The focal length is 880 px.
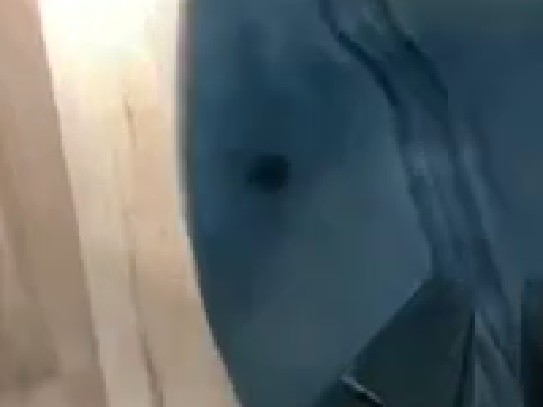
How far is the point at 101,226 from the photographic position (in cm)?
24.8

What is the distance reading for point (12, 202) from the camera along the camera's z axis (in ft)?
0.830

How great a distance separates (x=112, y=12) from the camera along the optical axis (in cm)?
28.9

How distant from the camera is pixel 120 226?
0.813ft

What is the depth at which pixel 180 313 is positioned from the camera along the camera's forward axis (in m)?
0.233

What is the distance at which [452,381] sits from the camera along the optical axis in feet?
0.249

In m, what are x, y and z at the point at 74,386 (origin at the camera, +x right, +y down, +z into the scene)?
(-0.046, 0.044, 0.225)

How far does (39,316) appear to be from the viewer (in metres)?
0.235

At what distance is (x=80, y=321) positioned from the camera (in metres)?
0.233

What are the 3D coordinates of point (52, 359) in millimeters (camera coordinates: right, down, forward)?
(-52, 38, 229)

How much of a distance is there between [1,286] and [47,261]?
0.040 ft

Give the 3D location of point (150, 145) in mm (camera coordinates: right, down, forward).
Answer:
(-33, -17, 262)

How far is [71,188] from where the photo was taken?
0.255 m
